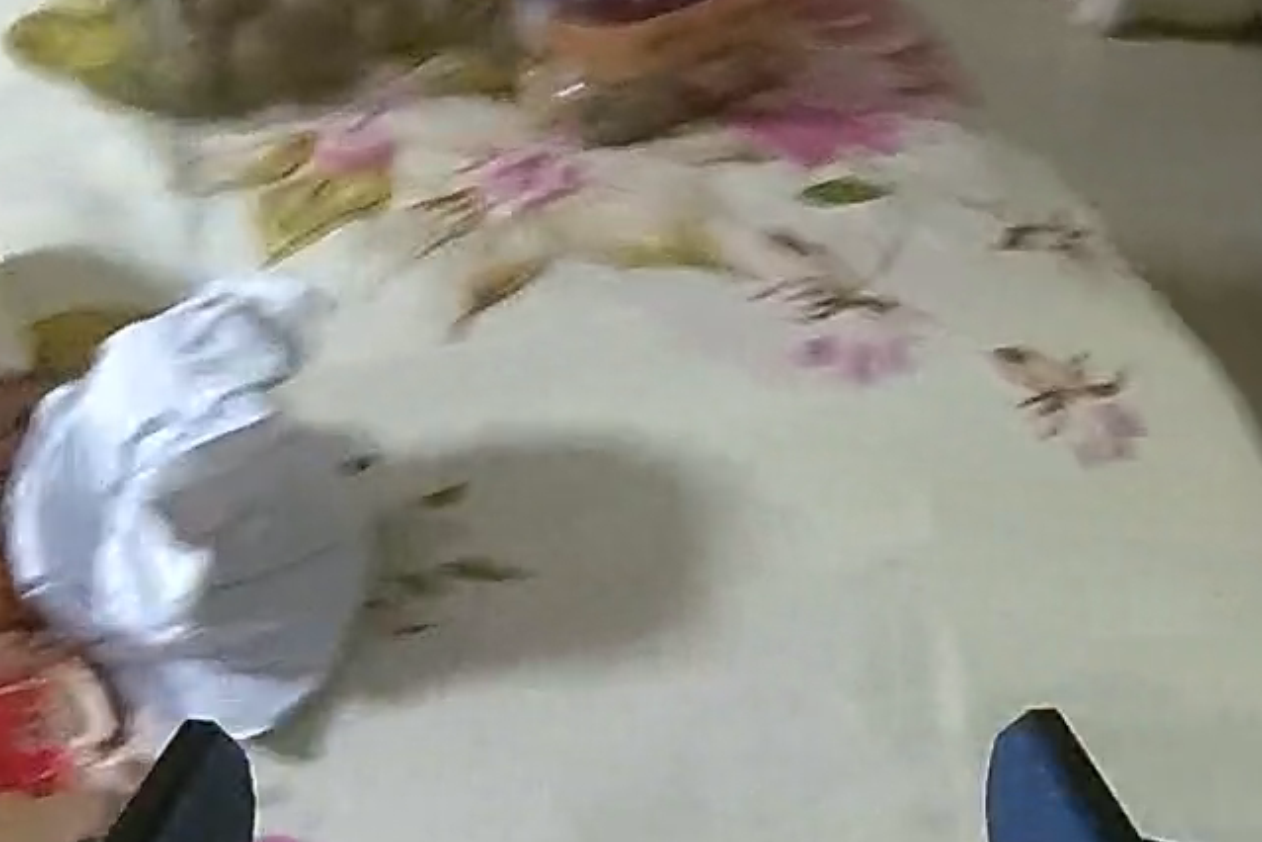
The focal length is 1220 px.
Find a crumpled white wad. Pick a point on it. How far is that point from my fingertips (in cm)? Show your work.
Where the fingertips would meet: pixel (621, 747), depth ≈ 13.1 cm
Crumpled white wad: pixel (192, 505), depth ≈ 19.4 cm
Ahead = object depth − fingertip depth = 19.4 − 13.1 = 6.3 cm
Right of the fingertips ≈ -7.1 cm
Down from the fingertips ≈ -2.2 cm
Total distance = √(ahead² + right² + down²) = √(6.3² + (-7.1)² + (-2.2)²) = 9.7 cm
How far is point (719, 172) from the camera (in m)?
0.361
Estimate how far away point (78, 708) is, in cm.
22.7
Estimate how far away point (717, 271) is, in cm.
33.4
